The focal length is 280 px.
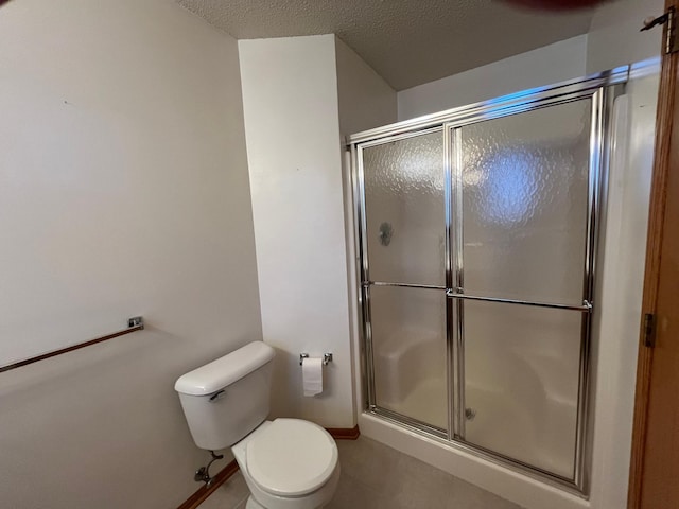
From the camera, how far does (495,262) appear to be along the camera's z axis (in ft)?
5.01

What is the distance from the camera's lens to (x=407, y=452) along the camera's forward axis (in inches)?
65.2

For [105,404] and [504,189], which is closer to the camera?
[105,404]

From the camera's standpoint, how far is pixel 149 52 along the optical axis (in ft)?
3.92

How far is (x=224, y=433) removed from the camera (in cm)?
128

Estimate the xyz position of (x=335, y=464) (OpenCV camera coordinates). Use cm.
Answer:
(-1, 84, 111)

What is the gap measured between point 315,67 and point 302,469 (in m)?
1.92

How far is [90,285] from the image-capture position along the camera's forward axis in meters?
1.05

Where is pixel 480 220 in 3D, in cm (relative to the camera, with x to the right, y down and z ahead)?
(74, -18, 146)

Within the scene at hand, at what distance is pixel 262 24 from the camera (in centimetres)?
142

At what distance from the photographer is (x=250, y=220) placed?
5.48ft

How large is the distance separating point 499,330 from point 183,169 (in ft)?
6.41

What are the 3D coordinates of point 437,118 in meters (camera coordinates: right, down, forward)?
(0.50, -0.69, 1.41)

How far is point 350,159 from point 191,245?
100 centimetres

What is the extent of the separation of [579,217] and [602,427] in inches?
34.0

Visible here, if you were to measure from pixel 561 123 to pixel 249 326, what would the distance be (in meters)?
1.86

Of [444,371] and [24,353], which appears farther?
[444,371]

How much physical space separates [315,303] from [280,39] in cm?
150

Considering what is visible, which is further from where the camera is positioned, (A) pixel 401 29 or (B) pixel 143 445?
(A) pixel 401 29

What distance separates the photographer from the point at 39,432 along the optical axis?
941 millimetres

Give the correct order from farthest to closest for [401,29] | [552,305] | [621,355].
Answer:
1. [401,29]
2. [552,305]
3. [621,355]

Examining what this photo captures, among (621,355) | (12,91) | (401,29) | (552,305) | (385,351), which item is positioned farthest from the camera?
(385,351)

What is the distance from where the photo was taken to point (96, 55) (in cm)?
105
